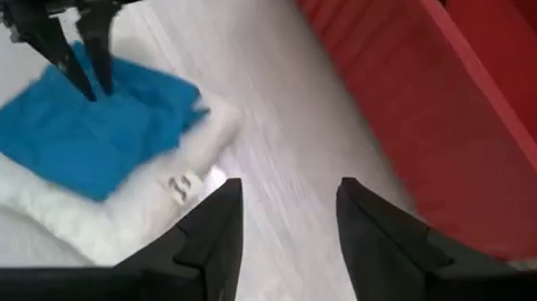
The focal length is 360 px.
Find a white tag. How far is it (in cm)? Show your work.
Pixel: (181, 183)
Edges: (171, 195), (196, 176)
Apparent size = sqrt((196 - 171)^2 + (195 - 176)^2) = 31 px
Real size ≈ 3.8 cm
Depth = focal length * real size / apparent size = 360 * 3.8 / 31 = 44.1 cm
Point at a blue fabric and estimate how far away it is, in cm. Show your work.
Pixel: (80, 140)
Edges: (36, 173), (153, 70)
Apparent size = sqrt((153 - 36)^2 + (173 - 70)^2) = 156 px
Real size ≈ 17.2 cm
Depth = focal length * real size / apparent size = 360 * 17.2 / 156 = 39.7 cm
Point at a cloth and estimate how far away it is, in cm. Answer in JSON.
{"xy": [108, 228], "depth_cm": 41.1}
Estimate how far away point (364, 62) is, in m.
0.450
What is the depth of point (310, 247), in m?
0.460
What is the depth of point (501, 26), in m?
0.599
